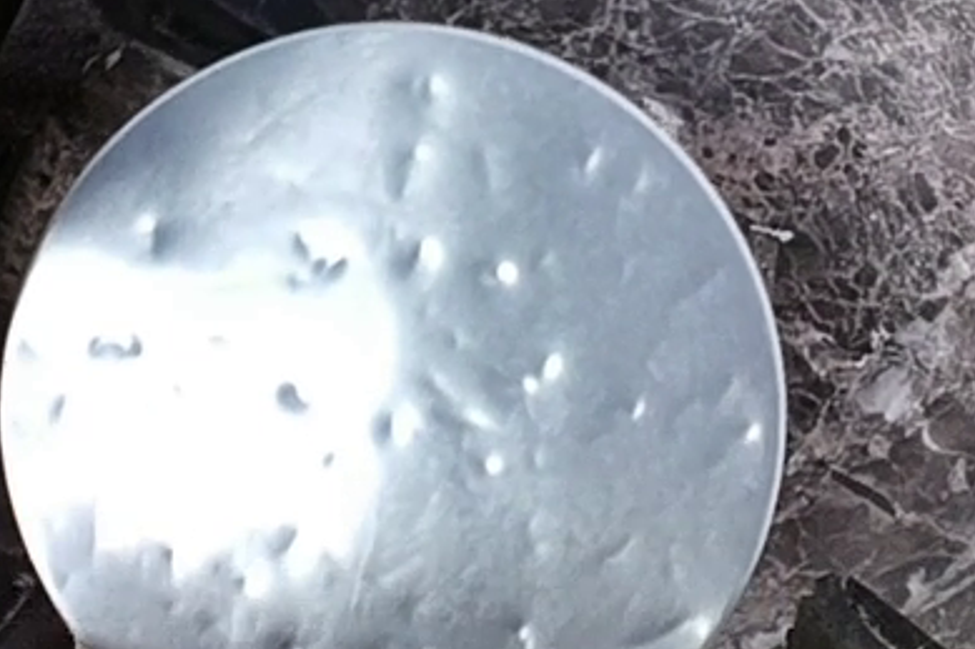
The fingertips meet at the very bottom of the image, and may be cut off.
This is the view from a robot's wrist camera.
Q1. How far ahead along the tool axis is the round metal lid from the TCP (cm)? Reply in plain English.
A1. Still 0.5cm.

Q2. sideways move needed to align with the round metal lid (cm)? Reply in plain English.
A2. 0.4cm to the left to line up with the round metal lid.

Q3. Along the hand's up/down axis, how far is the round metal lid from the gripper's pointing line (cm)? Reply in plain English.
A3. Looks like 3.8cm up.

